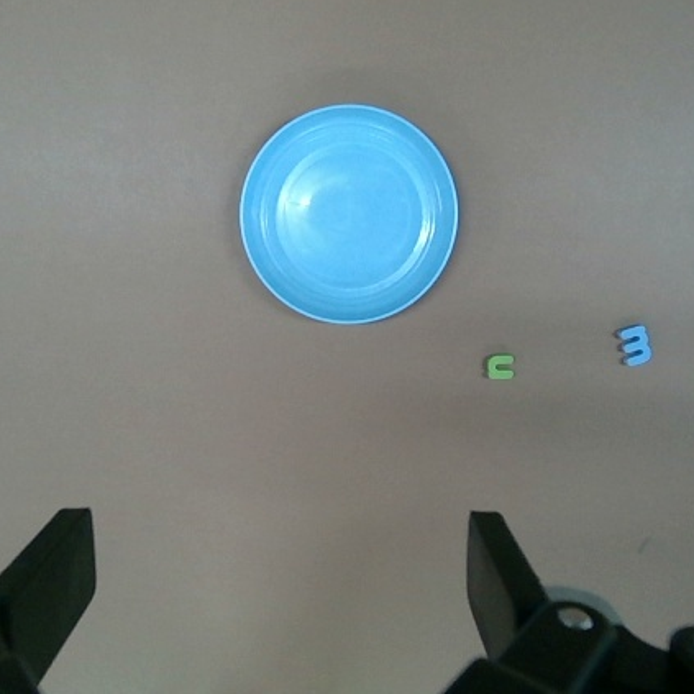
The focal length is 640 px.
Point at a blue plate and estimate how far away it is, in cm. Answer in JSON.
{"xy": [350, 194], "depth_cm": 59.9}
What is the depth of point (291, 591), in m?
0.658
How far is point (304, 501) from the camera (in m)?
0.645
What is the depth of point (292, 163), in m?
0.593
